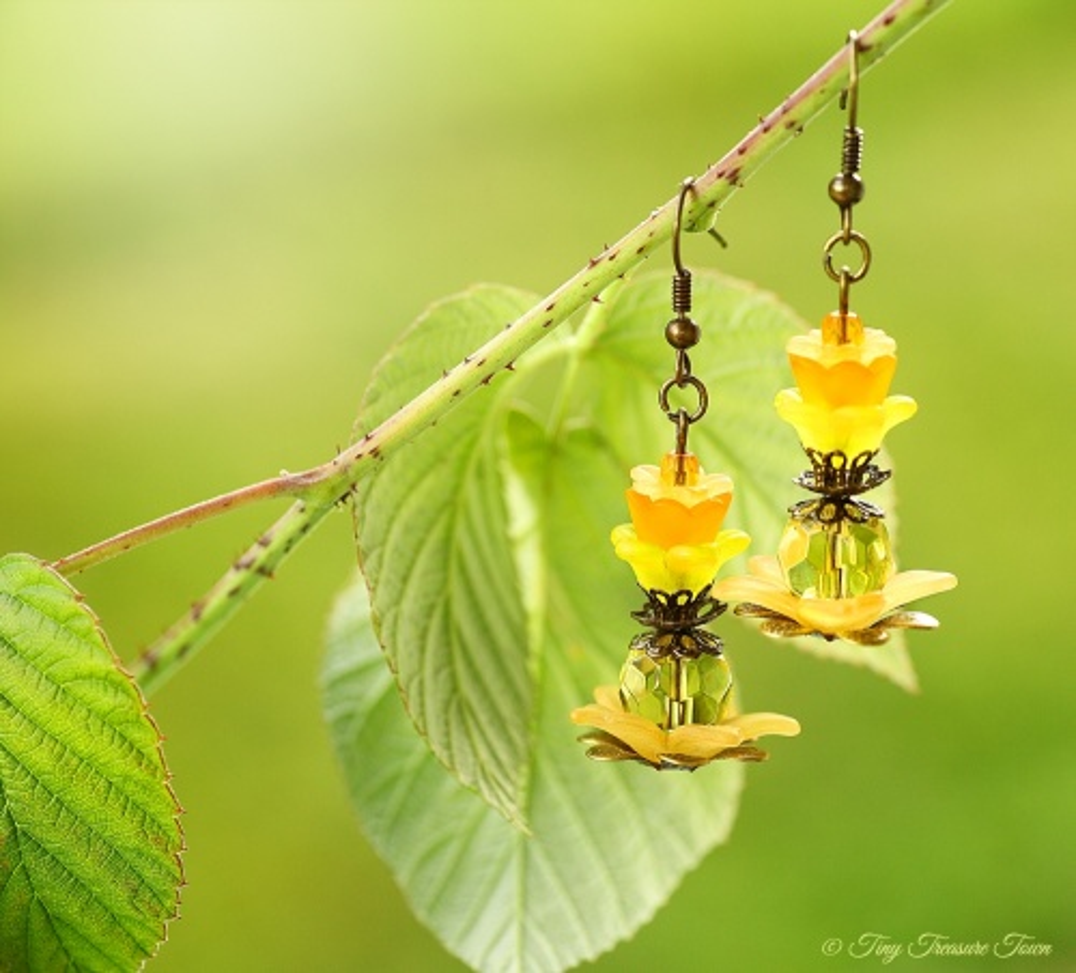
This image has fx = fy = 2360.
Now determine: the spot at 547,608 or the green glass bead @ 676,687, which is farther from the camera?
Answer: the spot at 547,608
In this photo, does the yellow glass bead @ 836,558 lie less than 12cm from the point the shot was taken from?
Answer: no
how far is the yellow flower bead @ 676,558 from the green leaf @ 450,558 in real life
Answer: 3.7cm
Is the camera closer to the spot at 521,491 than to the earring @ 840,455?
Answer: no
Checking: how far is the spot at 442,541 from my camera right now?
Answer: 23.8cm
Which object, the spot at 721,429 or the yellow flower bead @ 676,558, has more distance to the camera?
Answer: the spot at 721,429
